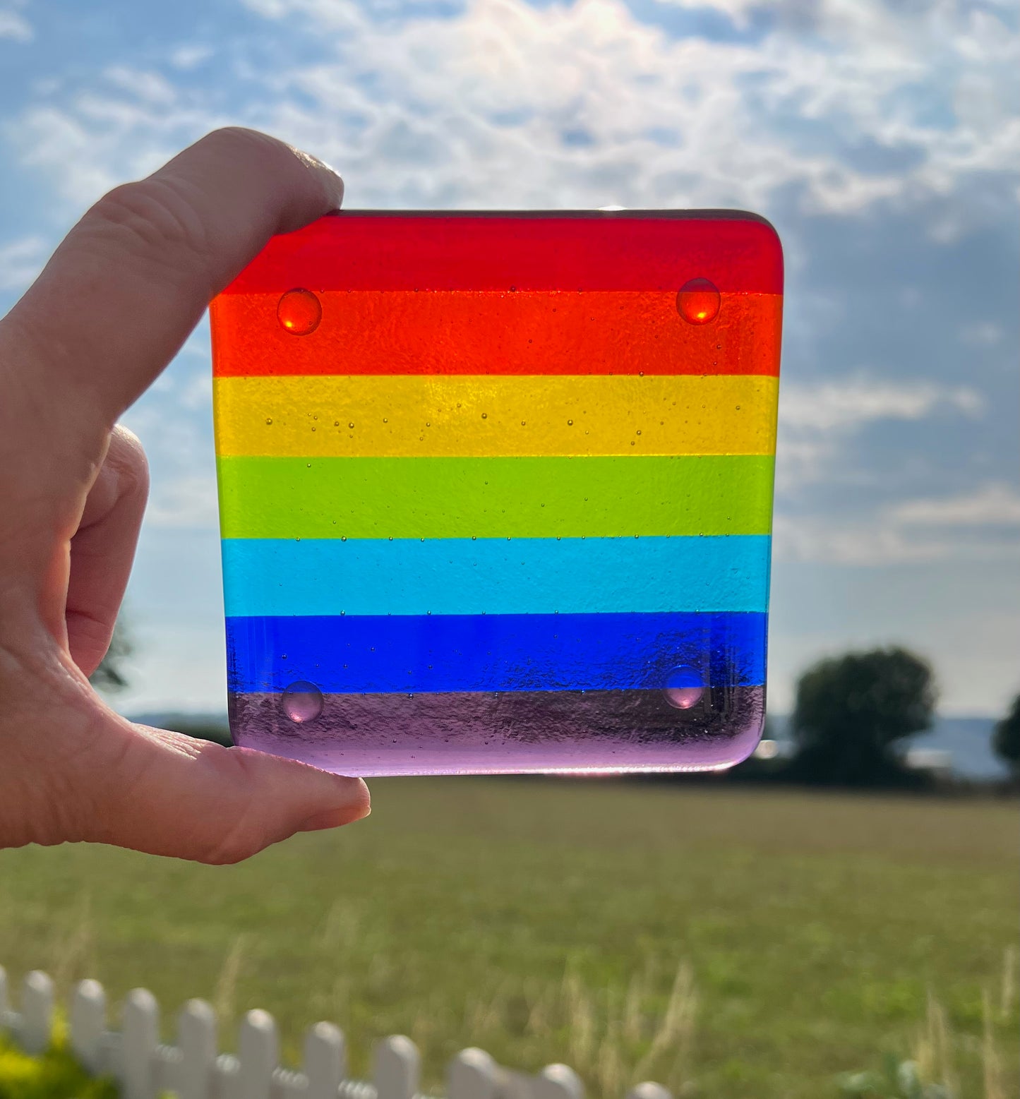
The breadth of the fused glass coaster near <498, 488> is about 11.7 centimeters.
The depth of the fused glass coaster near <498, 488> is 27.8 centimeters.
